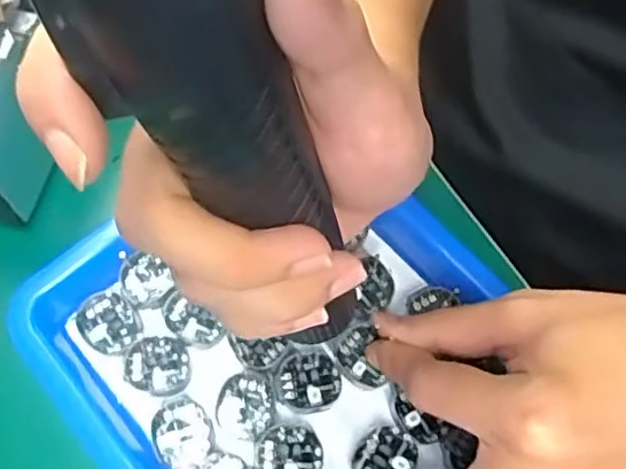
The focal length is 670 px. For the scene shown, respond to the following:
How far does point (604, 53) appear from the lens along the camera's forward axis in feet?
0.80

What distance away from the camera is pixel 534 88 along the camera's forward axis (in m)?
0.28

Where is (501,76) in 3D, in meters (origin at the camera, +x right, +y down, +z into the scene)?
(0.081, -0.068, 0.286)

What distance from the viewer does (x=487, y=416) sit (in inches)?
8.51

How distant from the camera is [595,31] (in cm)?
24.2

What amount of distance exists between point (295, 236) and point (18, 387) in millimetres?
206

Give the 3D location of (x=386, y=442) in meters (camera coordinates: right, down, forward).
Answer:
(0.030, 0.084, 0.270)

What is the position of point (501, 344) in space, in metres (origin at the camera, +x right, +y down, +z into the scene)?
(0.071, 0.041, 0.251)

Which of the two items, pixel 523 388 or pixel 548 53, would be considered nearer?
pixel 523 388

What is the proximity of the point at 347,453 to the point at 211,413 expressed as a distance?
6.1cm

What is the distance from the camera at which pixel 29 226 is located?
0.32 m

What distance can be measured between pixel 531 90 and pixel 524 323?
0.10m

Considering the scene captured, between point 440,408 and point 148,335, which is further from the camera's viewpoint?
point 148,335

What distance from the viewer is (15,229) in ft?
1.05

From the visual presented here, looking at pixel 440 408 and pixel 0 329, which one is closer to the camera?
pixel 440 408

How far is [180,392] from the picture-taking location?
28.5 cm

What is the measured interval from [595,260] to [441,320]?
7.5 cm

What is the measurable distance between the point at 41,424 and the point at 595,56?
28.2cm

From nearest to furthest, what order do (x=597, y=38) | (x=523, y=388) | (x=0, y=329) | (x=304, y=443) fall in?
(x=523, y=388), (x=597, y=38), (x=304, y=443), (x=0, y=329)

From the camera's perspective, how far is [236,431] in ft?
0.92

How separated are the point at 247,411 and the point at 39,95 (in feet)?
0.60

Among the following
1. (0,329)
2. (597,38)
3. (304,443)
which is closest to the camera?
(597,38)

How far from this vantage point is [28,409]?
1.008ft
